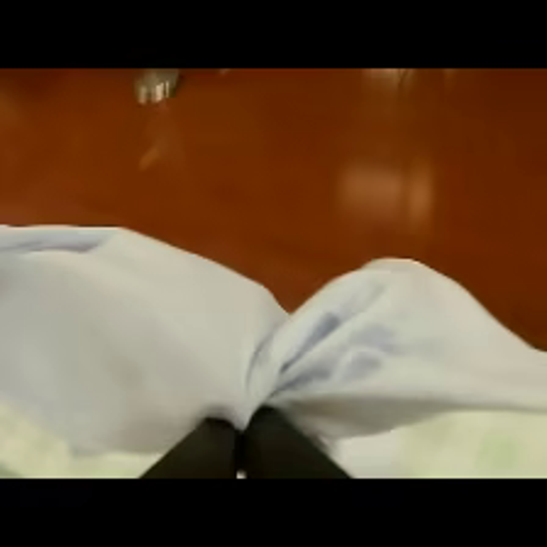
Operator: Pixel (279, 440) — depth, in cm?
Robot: About 15.6 cm from the camera.
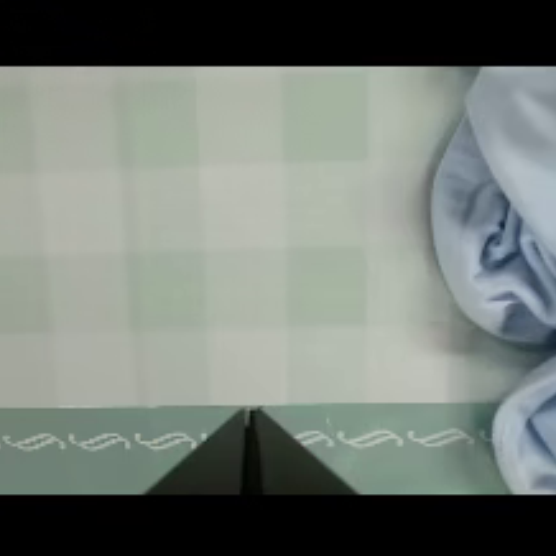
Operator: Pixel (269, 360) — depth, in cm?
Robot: About 29.8 cm from the camera.
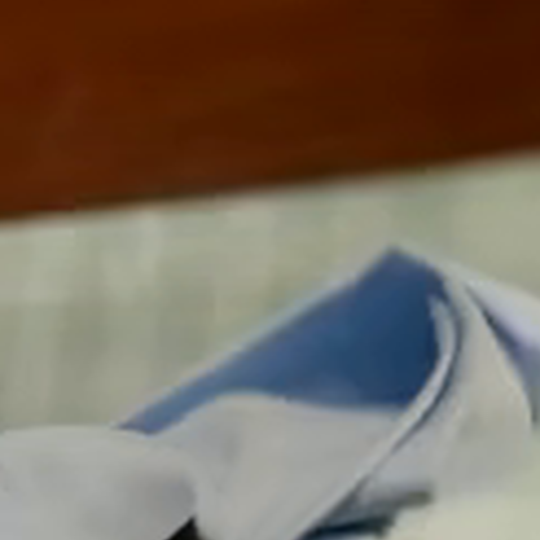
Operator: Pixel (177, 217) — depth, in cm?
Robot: About 65.6 cm from the camera.
